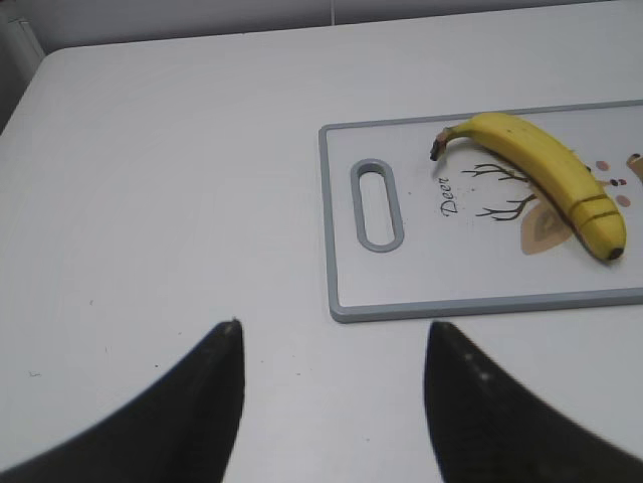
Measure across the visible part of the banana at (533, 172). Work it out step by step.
Physical size ~ 16.2 cm
Opposite edges: (456, 126), (624, 226)
Size in pixels = sqrt((624 - 456)**2 + (226 - 126)**2) = 196 px
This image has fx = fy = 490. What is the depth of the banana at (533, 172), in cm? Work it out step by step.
Distance from the camera = focal length * physical size / size in pixels = 490 * 16.2 / 196 = 40.5 cm
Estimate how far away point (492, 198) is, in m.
0.434
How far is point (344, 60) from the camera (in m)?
0.599
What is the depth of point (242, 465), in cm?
31.6
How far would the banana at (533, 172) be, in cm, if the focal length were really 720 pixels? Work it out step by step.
Distance from the camera = focal length * physical size / size in pixels = 720 * 16.2 / 196 = 59.5 cm
